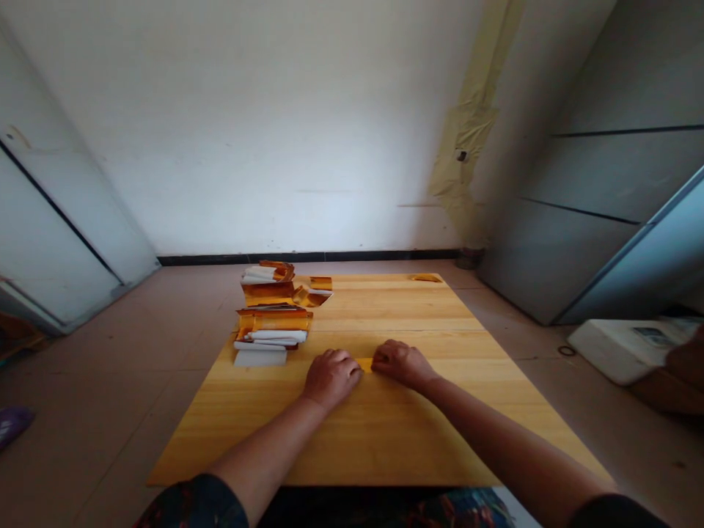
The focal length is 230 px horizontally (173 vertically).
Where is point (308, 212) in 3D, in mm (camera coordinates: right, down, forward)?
(-321, -498, 1657)

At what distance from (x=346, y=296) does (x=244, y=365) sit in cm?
32.9

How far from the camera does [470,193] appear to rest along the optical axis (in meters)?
1.554

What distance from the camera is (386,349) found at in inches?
17.59

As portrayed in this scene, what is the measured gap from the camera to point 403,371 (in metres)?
0.398

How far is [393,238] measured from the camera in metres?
1.841

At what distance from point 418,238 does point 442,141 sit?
0.846 meters

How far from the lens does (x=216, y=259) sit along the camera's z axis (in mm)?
1880

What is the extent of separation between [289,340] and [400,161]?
1495 millimetres

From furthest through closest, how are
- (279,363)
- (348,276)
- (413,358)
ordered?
(348,276) > (279,363) > (413,358)

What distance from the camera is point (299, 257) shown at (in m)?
1.844

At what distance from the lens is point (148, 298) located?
1.434m

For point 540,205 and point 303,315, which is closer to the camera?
point 303,315

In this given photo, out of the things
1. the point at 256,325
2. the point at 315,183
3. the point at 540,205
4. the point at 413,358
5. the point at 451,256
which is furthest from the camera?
the point at 451,256

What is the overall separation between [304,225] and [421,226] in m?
0.884

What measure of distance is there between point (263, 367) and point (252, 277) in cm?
30.3

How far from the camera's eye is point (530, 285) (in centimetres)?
131.2

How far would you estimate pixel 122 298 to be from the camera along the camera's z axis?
1.445 m

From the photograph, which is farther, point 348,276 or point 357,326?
point 348,276

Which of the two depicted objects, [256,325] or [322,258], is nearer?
[256,325]

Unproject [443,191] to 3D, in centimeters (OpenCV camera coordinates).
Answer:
(59.9, -63.5, 156.8)

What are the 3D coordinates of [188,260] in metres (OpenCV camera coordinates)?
(-1.350, -0.041, 1.809)

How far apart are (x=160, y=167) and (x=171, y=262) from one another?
953 mm
